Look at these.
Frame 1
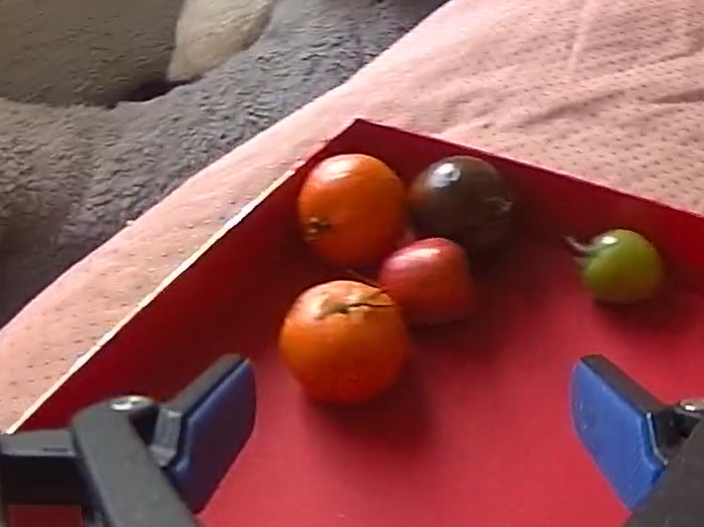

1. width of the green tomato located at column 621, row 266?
3.0 cm
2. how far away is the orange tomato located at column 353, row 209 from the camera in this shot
25.9 cm
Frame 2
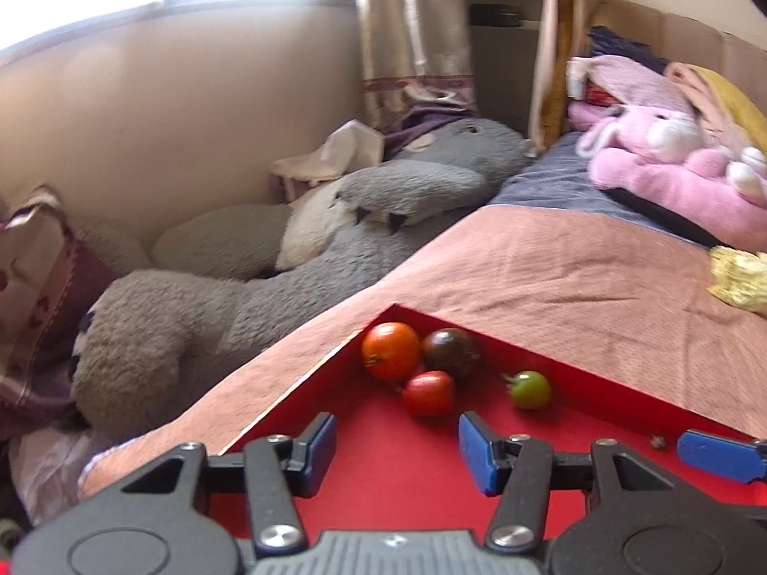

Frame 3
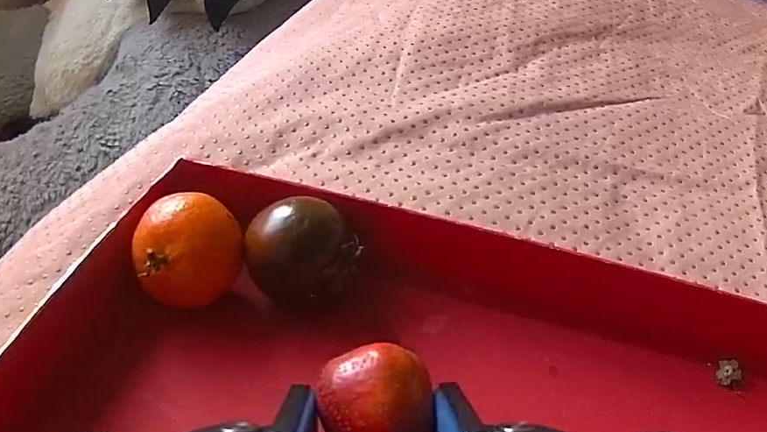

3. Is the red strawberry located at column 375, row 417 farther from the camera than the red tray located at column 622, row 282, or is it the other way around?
The red tray
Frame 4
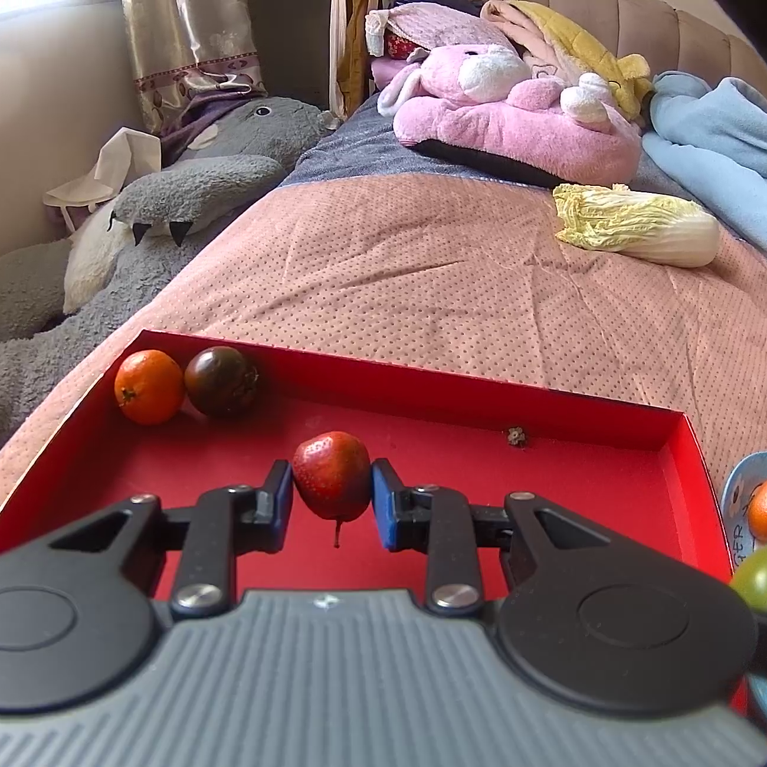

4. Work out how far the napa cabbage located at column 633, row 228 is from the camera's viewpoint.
35.8 cm
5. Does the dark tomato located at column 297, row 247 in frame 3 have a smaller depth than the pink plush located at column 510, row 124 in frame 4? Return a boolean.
True
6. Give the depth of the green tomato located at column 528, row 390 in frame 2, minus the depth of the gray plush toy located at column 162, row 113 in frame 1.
-50.2 cm
